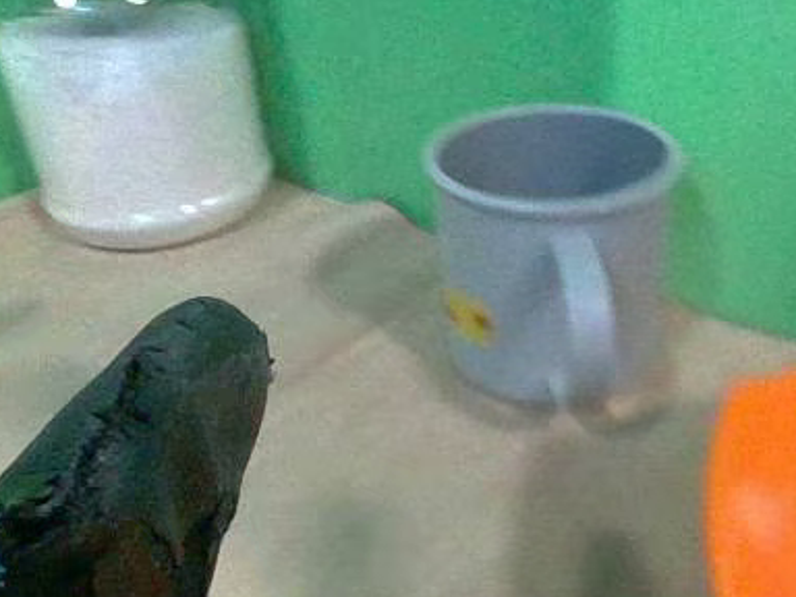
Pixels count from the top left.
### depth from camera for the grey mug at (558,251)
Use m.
Roughly 0.245 metres.

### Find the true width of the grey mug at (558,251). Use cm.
Approximately 7.4 centimetres.

